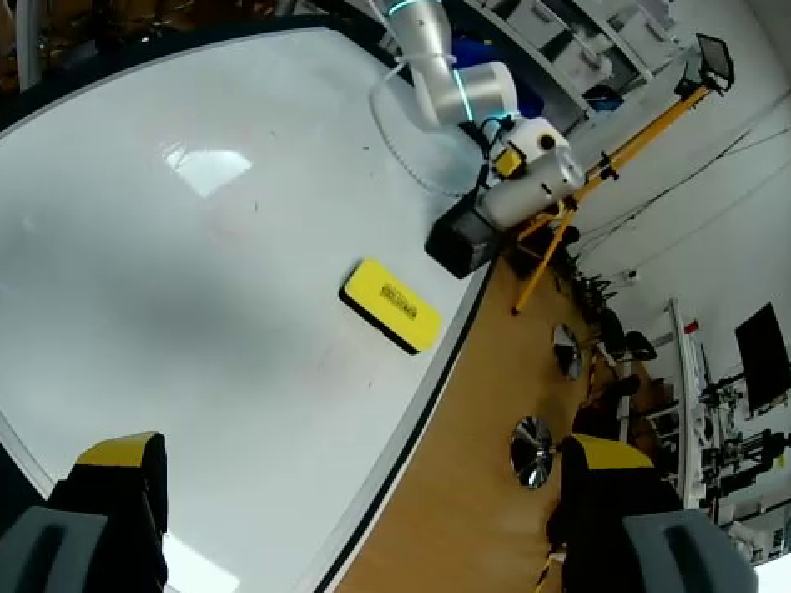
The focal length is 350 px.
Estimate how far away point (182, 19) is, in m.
1.382
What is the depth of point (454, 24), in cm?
167.3
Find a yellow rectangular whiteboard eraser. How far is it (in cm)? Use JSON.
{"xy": [372, 289], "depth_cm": 35.7}
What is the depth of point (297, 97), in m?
0.479
